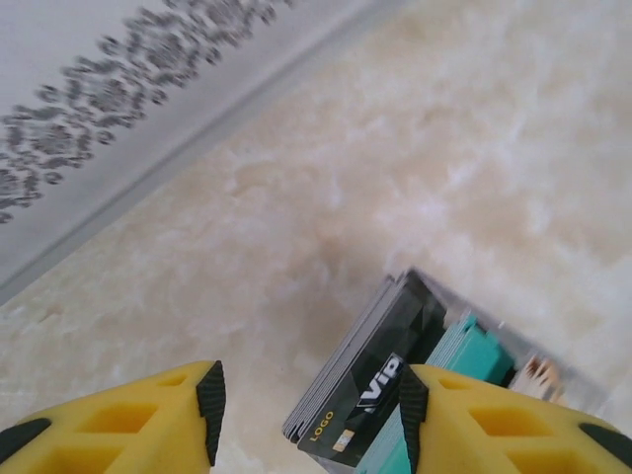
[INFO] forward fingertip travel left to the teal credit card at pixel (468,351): 2.7 in
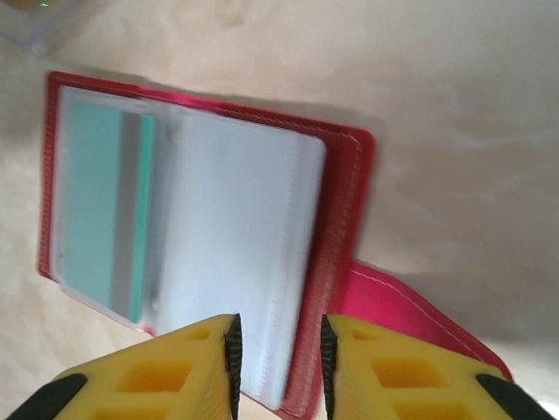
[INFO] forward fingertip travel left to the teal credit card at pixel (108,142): 3.3 in
